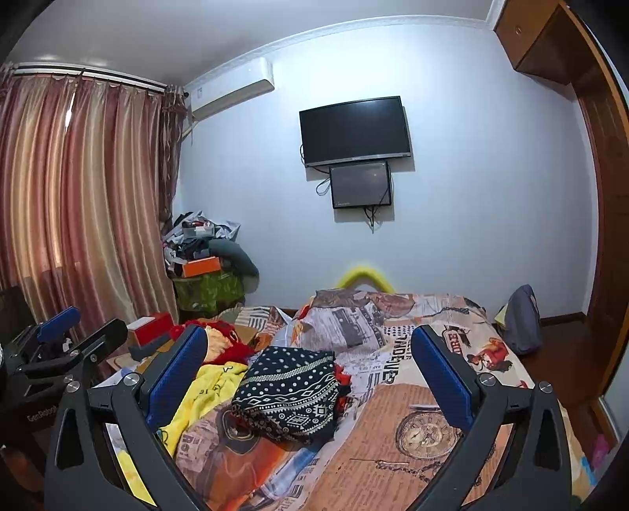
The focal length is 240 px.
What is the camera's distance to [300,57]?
4.738 ft

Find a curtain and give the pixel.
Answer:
(79, 204)

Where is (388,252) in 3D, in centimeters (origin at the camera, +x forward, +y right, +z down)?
(159.3, 56.1, -5.2)

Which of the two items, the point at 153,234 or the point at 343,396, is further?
the point at 153,234

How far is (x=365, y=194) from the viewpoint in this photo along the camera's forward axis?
149.2cm

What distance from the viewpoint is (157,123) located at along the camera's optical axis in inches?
66.86

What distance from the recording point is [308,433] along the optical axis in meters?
0.36

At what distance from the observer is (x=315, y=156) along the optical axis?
155.8 centimetres

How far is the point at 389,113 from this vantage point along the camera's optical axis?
1311 millimetres

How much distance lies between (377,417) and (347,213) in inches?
55.18

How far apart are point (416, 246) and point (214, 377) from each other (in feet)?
4.68

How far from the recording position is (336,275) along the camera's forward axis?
1.76 meters

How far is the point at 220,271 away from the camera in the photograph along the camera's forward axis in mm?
1728

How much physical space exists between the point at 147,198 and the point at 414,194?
2048mm

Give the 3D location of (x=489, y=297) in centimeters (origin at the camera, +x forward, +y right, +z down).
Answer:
(137.4, 131.7, 26.8)

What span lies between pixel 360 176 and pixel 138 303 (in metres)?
1.87

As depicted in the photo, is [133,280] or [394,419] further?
[133,280]

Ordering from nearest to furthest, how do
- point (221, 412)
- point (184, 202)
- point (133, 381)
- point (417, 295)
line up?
point (133, 381) → point (221, 412) → point (417, 295) → point (184, 202)
